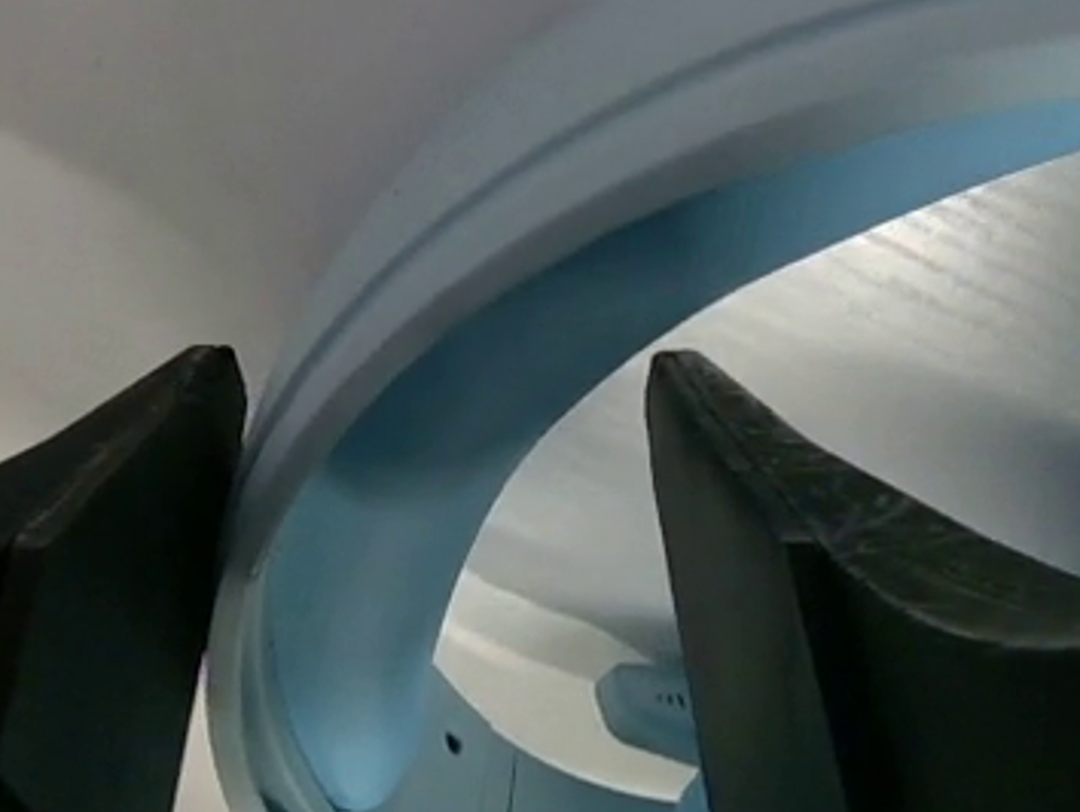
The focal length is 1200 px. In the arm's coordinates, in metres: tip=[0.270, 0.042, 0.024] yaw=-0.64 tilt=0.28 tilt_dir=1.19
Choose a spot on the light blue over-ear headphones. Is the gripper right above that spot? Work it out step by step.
Light blue over-ear headphones: pixel (578, 209)
Where the gripper would land: (451, 304)
Offset right in the image ≈ 0.016 m
Offset up in the image ≈ 0.042 m
Image right, in the arm's axes = (cos(yaw), sin(yaw)) = (cos(-0.64), sin(-0.64)) = (0.802, -0.597)
Image up, in the arm's axes = (-sin(yaw), cos(yaw)) = (0.597, 0.802)
Move = offset right × image right + offset up × image up = 0.016 × (0.802, -0.597) + 0.042 × (0.597, 0.802) = (0.038, 0.024) m
Target = tip + move = (0.270, 0.042) + (0.038, 0.024) = (0.308, 0.066) m
Length of the move = √(0.038² + 0.024²) = 0.045 m
Lined up (within 0.02 m)? 0.045 ≥ 0.02, so no
